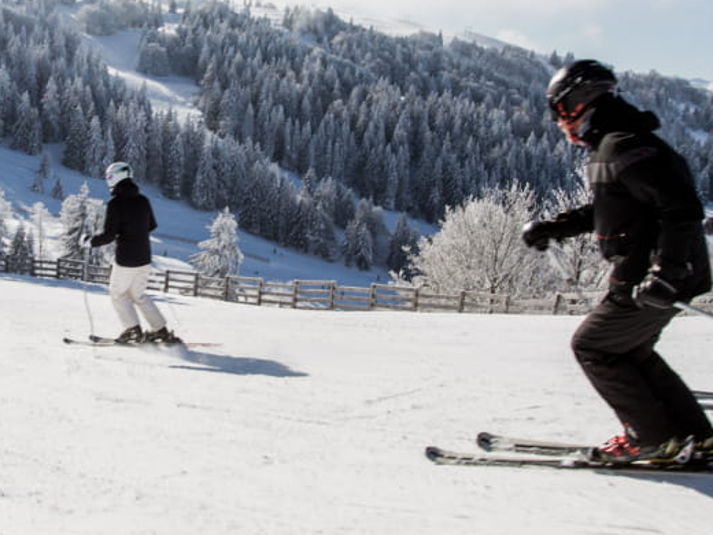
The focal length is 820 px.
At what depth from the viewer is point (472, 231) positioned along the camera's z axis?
44.3m

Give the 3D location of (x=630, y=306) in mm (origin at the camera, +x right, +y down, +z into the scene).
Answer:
(1230, 152, 4268)

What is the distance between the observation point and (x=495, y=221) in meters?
44.3

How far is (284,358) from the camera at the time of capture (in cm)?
793

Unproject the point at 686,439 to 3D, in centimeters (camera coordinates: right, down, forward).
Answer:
(150, 79, 443)

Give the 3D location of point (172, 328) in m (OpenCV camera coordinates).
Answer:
(-2.37, 0.72, 9.90)

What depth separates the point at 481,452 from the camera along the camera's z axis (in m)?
4.73

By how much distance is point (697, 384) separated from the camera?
7316 millimetres

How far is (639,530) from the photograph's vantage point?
3644mm

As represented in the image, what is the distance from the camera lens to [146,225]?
27.4 ft

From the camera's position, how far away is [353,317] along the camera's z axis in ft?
43.6

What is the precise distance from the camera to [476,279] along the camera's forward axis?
140ft
